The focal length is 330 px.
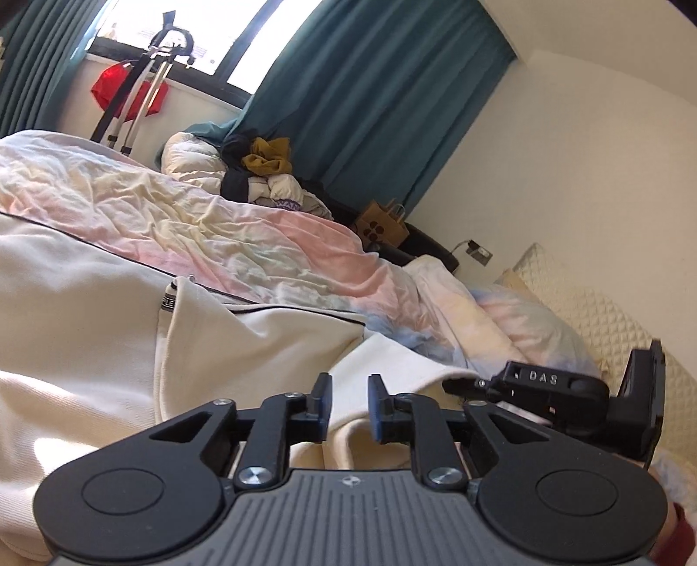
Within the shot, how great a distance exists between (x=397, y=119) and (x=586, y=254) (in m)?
1.44

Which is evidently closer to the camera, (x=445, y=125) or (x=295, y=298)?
(x=295, y=298)

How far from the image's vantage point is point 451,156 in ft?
7.27

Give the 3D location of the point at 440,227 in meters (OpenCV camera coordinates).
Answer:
(0.626, -0.529, 2.185)

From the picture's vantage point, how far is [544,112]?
5.511ft

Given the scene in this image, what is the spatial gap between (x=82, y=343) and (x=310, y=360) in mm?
229

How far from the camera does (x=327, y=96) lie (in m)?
1.54

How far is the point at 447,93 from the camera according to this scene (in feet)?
6.23

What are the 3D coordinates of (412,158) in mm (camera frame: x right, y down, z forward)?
(432, -1028, 2129)

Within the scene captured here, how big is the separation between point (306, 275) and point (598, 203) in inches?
69.87

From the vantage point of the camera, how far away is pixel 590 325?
4.272ft

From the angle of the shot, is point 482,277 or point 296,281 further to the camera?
point 482,277

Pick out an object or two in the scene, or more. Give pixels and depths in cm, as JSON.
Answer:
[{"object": "white garment", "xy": [87, 305], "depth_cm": 19.9}]

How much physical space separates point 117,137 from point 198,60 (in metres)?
0.65

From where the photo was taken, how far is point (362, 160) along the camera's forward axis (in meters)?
1.96

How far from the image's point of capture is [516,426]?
7.9cm

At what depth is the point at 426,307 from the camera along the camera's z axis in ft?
3.03

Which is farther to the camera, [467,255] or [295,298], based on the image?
[467,255]
